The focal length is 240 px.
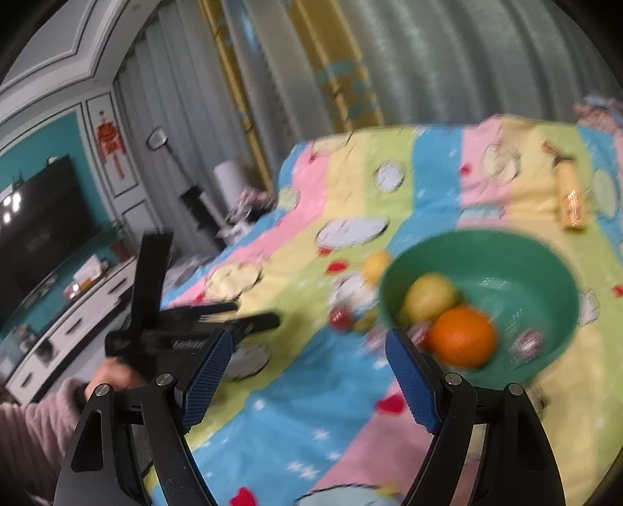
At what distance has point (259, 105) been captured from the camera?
3.176 ft

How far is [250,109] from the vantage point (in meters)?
1.014

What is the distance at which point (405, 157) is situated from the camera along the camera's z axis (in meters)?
0.498

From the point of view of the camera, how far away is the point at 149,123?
1.477m

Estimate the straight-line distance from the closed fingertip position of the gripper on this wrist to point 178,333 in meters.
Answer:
0.105

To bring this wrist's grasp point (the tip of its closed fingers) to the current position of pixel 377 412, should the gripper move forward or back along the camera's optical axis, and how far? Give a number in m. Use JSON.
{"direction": "forward", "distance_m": 0.050}

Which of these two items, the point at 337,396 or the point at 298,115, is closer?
the point at 337,396

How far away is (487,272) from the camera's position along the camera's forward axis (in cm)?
24.3

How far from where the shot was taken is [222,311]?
0.287 m

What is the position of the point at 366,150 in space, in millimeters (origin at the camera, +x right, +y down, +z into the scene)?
(150, -301, 563)

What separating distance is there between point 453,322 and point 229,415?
245 millimetres

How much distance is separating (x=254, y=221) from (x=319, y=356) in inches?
27.45

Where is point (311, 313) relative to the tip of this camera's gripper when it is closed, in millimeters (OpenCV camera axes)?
(1, 30, 207)

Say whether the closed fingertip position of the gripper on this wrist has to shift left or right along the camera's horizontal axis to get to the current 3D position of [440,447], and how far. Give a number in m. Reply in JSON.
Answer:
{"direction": "right", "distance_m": 0.033}

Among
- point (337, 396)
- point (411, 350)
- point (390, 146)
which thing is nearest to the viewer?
point (411, 350)

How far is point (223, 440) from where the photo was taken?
0.187 meters

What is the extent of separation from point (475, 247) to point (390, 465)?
0.840 feet

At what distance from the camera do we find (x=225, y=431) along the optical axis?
19.8cm

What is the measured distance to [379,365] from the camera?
227 millimetres

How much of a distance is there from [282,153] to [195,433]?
117.9 cm

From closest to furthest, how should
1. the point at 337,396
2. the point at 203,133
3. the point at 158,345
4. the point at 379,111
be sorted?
the point at 158,345 → the point at 337,396 → the point at 379,111 → the point at 203,133

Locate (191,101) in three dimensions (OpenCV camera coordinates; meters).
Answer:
(-0.801, -1.120, 1.197)

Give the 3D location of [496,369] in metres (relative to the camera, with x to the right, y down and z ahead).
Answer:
(0.176, 0.097, 0.160)

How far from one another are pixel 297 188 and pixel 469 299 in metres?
0.599

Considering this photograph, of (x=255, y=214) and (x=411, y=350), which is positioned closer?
(x=411, y=350)

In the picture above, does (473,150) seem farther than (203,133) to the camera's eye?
No

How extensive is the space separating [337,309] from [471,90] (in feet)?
3.060
